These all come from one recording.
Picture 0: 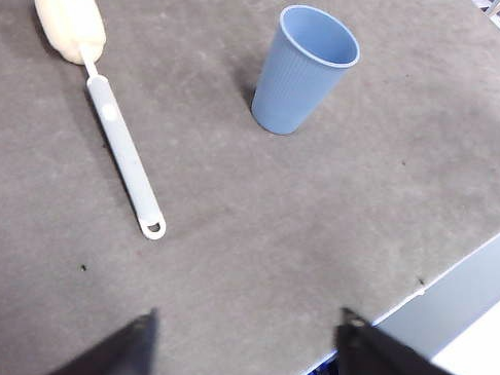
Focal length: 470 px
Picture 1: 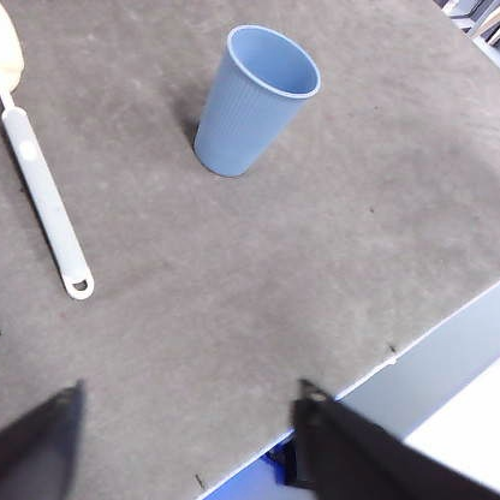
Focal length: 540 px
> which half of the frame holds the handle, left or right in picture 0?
Left
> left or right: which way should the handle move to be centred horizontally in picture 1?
Right
